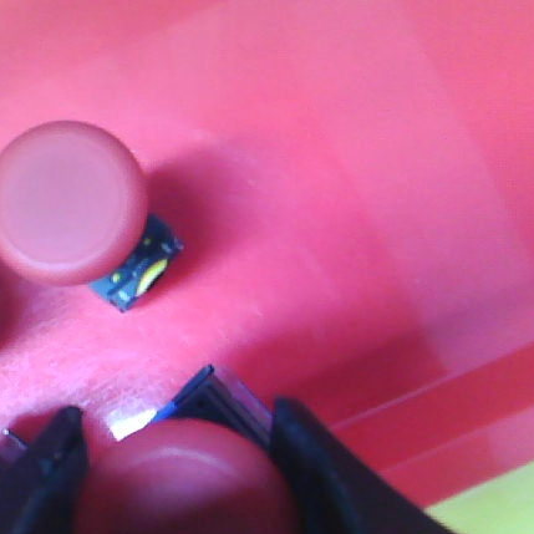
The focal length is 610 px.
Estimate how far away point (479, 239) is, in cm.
20.6
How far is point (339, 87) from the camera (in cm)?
21.7
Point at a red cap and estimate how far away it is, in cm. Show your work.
Pixel: (66, 193)
Opposite edges: (65, 121), (65, 284)
Span in the image = 284 − 121 = 163 px
Actual span ≈ 3.8 cm
Depth = focal length × actual span ÷ span in the image = 610 × 3.8 ÷ 163 = 14.2 cm
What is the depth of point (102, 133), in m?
0.142
